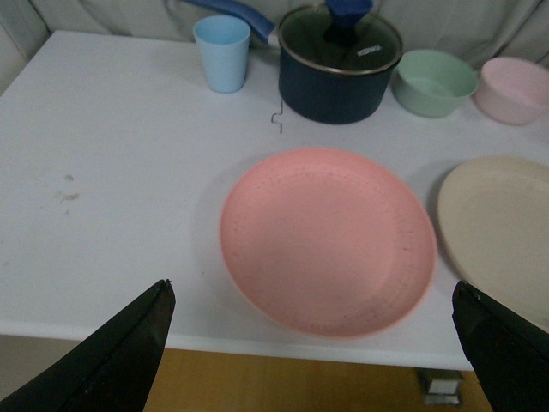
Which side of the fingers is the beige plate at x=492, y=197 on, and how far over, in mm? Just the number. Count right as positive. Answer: 262
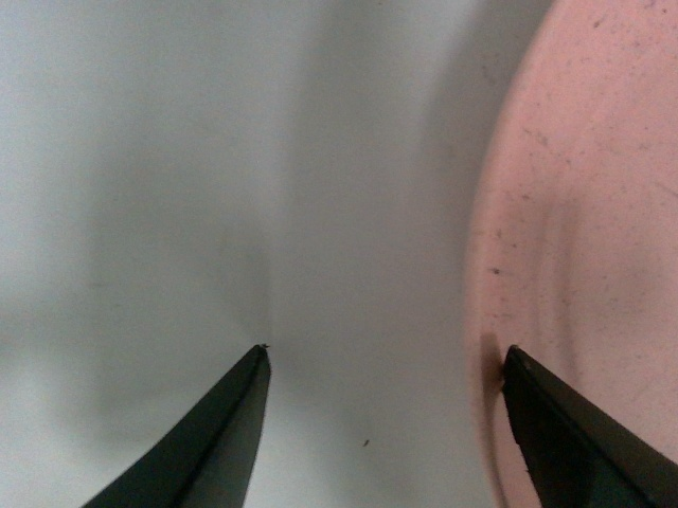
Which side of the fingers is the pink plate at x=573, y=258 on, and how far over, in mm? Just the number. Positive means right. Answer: 51
